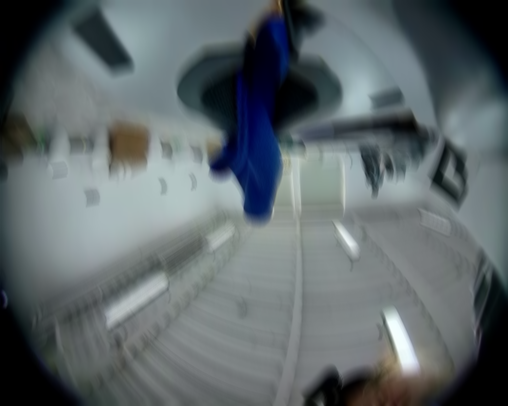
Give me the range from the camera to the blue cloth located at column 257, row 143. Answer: Roughly 0.3 feet.
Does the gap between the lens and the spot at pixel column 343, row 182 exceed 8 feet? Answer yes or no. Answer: Yes.
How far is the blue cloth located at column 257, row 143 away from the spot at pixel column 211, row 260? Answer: Close to 8.7 feet.
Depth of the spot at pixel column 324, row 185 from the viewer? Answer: The camera is 11.7 feet from the spot at pixel column 324, row 185.
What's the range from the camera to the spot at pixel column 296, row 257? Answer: Depth: 6.9 feet.
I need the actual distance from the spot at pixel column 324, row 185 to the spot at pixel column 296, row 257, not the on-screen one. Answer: Just about 8.5 feet.
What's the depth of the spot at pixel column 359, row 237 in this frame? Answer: It's about 7.8 feet away.
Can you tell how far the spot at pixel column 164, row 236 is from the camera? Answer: Looks like 8.6 feet.
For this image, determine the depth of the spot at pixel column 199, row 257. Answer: It's about 8.3 feet away.
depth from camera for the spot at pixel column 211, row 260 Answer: It's 7.1 feet away.
